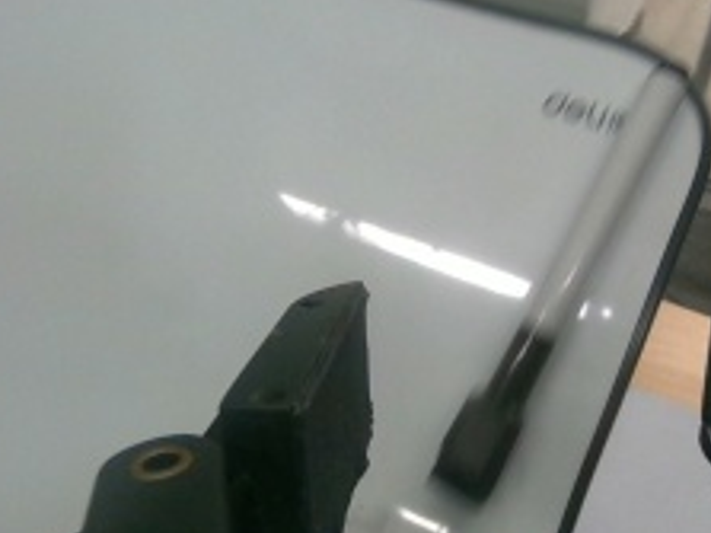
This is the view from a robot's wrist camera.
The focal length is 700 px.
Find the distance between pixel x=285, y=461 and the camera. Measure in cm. ~7.3 cm
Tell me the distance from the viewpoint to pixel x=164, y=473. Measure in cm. ~6.9 cm
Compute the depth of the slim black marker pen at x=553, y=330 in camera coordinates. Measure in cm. ~17.0 cm
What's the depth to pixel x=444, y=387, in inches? ~7.1 in
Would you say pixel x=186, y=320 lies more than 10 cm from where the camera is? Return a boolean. true
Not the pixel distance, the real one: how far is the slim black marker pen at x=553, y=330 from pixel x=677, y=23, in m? ~2.381 m
